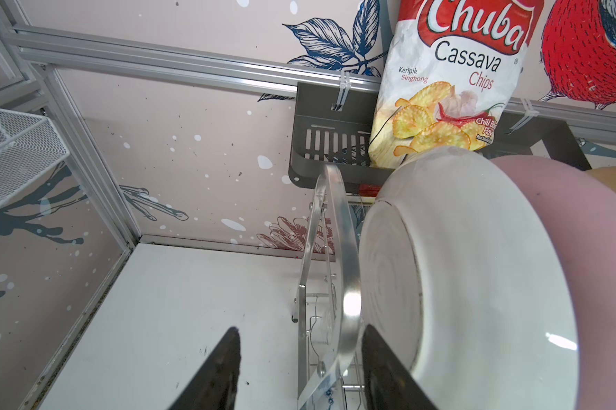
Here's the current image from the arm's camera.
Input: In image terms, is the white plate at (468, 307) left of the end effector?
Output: no
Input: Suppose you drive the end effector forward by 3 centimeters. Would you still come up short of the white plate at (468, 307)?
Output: no
